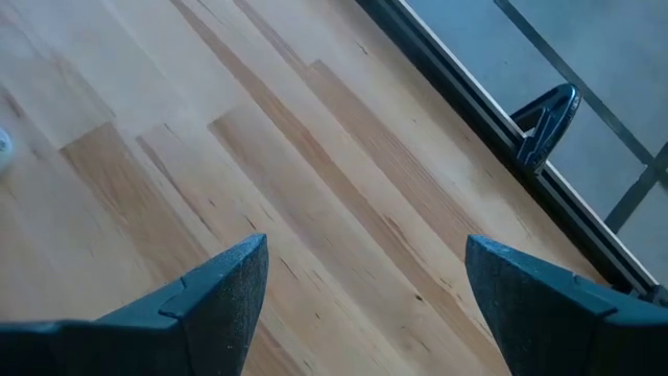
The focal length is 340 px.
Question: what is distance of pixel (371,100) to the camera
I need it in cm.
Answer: 30

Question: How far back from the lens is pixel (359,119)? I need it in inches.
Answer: 11

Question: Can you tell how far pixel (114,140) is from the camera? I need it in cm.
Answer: 25

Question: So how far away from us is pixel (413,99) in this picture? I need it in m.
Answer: 0.31

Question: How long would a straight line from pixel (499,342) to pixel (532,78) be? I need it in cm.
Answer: 171

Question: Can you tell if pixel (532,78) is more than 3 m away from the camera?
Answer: no

